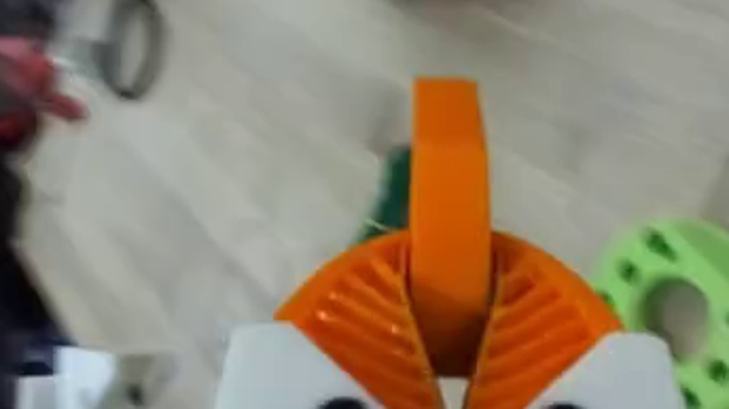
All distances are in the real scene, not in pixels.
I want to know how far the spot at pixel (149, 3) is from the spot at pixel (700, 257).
roughly 617 millimetres
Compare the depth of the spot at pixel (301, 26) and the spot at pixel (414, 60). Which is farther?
the spot at pixel (301, 26)
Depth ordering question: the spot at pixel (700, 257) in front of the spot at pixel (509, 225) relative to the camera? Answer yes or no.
yes
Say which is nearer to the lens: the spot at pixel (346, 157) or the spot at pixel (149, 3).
the spot at pixel (346, 157)
